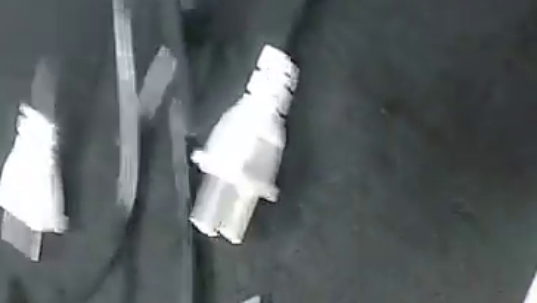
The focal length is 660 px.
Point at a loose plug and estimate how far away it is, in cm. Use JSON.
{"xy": [241, 163], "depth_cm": 22.4}
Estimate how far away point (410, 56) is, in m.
0.196
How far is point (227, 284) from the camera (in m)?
0.240
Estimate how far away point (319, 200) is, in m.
0.216
